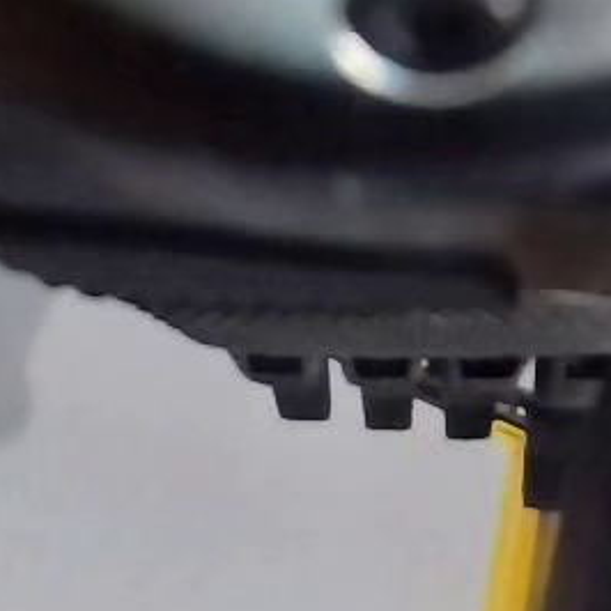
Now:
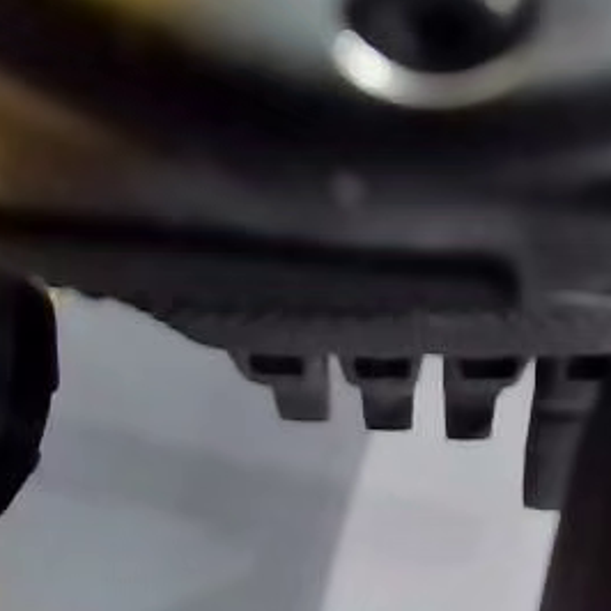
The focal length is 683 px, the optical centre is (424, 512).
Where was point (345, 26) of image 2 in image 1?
moved
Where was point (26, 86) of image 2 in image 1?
on the gripper
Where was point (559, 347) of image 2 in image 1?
on the gripper
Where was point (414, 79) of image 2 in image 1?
moved
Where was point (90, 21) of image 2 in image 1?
on the gripper
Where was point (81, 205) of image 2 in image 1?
on the gripper
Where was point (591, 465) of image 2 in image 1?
on the gripper
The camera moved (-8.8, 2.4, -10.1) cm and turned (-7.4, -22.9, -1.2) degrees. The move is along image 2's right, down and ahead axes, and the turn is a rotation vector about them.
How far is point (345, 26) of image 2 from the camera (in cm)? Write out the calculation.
In image 1: it moved, so can't triangulate
Estimated depth ≈ 4.2 cm
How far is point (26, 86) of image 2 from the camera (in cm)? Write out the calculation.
In image 1: it moves with the camera, so can't triangulate
Estimated depth ≈ 4.4 cm
